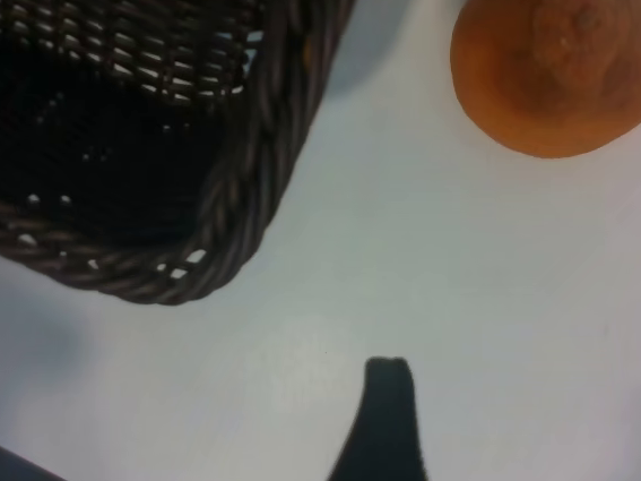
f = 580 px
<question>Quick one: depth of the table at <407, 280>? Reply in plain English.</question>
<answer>Relative to the camera, the table at <407, 280> sits at a depth of 0.277 m.</answer>
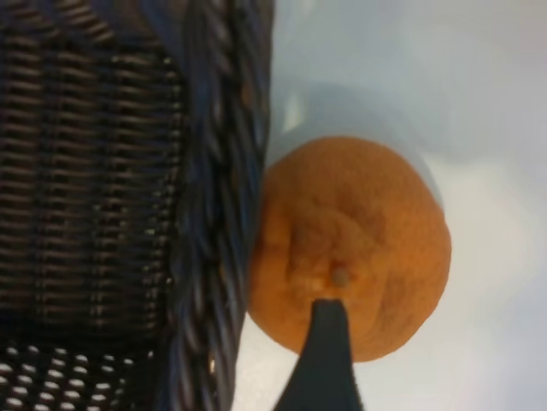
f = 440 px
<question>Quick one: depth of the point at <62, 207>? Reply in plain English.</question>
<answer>Relative to the camera, the point at <62, 207> sits at a depth of 0.201 m.</answer>
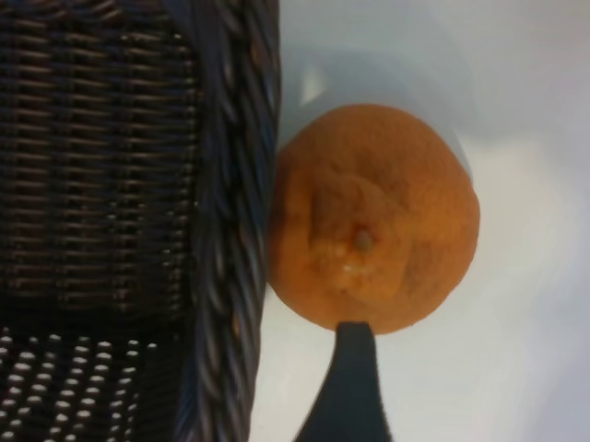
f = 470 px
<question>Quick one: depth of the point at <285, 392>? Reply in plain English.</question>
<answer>Relative to the camera, the point at <285, 392> sits at a depth of 0.202 m.</answer>
